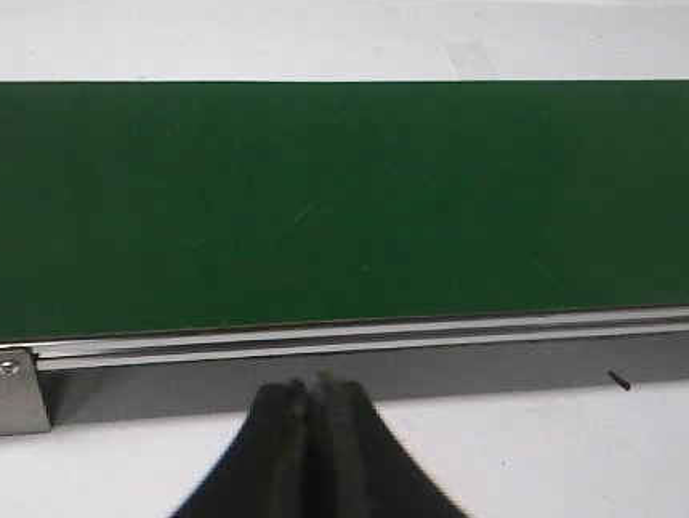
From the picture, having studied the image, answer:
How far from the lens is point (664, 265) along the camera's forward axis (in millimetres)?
368

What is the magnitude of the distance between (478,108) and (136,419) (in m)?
0.234

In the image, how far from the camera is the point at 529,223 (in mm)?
372

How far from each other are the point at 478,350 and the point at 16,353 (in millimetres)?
225

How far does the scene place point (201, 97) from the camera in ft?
1.290

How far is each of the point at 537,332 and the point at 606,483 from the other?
0.273 ft

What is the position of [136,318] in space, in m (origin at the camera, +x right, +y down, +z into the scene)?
(-0.082, 0.023, 0.308)

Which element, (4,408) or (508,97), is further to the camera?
(508,97)

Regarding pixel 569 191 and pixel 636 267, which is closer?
pixel 636 267

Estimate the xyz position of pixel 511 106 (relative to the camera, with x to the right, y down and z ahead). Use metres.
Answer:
(0.089, -0.081, 0.424)

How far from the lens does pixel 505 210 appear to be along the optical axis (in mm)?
375

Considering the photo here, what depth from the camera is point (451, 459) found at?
0.368m

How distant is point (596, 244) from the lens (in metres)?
0.370

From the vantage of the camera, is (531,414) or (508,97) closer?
(531,414)

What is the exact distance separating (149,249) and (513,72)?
0.325m

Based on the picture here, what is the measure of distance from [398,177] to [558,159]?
0.086 meters

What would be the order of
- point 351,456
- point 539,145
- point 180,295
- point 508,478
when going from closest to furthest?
point 351,456 → point 180,295 → point 508,478 → point 539,145

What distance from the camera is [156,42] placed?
518 mm

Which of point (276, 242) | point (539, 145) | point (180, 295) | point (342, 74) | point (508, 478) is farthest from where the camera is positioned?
point (342, 74)

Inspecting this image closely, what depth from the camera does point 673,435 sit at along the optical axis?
1.295 feet

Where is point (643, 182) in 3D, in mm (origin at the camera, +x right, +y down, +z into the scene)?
(149, -38, 401)

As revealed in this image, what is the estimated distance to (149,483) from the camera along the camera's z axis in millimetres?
337
